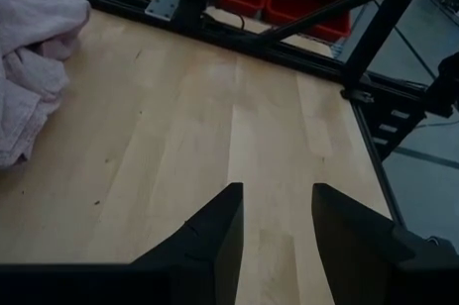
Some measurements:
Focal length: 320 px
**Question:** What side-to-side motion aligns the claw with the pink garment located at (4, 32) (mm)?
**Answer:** 281 mm to the left.

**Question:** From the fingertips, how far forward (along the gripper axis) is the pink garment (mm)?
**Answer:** 272 mm.

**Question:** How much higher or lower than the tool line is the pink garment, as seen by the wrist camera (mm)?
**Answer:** 51 mm up.

